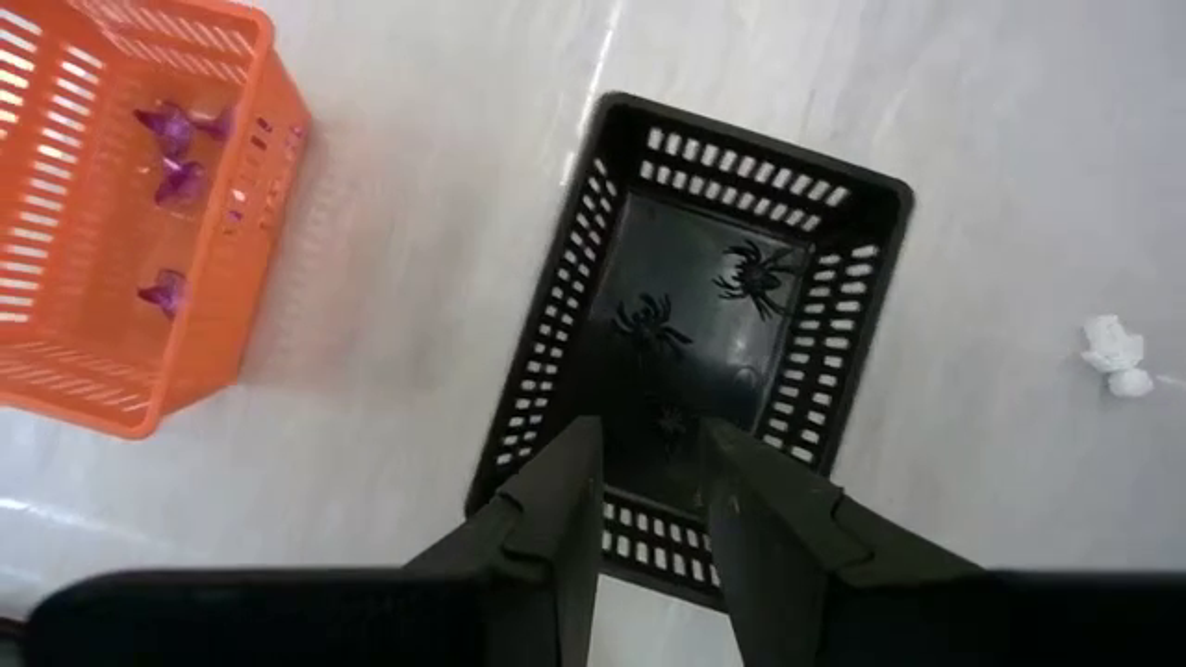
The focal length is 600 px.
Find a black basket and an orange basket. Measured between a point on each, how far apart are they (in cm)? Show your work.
Black basket: at (714, 280), depth: about 25.1 cm
Orange basket: at (108, 364), depth: about 24.6 cm
Offset in the image plane: about 25.4 cm
Depth offset = 25.1 - 24.6 = 0.5 cm
Total distance = sqrt(offset in the image plane^2 + depth offset^2) = sqrt(25.4^2 + 0.5^2) = 25.4 cm
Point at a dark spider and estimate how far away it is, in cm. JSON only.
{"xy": [751, 280], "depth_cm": 25.0}
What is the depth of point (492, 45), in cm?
25.9
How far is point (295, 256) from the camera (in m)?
0.258
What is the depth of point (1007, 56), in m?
0.254
